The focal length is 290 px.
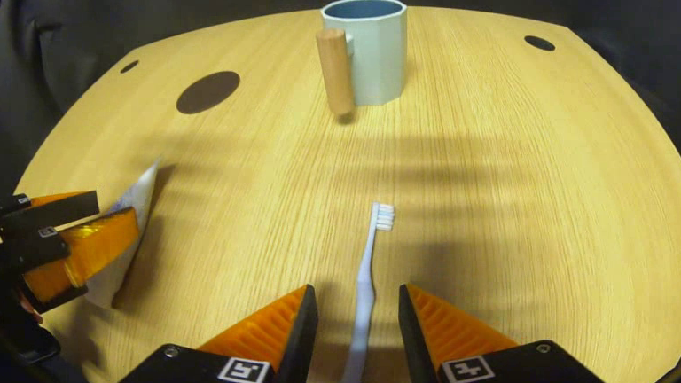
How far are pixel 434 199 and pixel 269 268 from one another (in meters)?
0.126

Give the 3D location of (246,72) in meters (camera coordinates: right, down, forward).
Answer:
(-0.122, -0.170, 0.320)

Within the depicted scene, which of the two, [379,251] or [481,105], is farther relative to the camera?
[481,105]

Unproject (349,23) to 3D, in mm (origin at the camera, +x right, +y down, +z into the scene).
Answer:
(6, -144, 181)

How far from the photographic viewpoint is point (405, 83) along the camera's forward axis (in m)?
0.267

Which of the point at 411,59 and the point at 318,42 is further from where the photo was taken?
the point at 411,59

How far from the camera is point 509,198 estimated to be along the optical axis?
182mm

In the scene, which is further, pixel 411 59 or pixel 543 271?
pixel 411 59

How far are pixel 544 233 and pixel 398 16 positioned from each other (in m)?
0.216

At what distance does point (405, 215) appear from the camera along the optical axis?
0.618 ft

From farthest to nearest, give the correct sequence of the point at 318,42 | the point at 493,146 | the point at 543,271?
1. the point at 493,146
2. the point at 318,42
3. the point at 543,271

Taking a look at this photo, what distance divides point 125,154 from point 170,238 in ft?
0.553

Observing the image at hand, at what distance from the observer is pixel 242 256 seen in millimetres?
188

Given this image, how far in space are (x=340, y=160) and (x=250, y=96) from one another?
151 mm

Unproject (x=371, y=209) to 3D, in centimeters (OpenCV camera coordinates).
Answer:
(2.1, 1.4, 19.5)

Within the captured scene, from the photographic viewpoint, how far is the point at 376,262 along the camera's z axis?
0.175m

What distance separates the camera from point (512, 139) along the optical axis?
208 mm

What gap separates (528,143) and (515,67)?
141 millimetres

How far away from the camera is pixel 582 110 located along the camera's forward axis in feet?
0.705

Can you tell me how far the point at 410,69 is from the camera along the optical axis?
279 mm

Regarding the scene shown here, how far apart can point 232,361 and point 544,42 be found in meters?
0.523

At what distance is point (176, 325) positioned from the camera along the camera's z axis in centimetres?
16.2

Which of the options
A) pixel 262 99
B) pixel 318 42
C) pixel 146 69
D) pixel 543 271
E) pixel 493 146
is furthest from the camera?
pixel 146 69
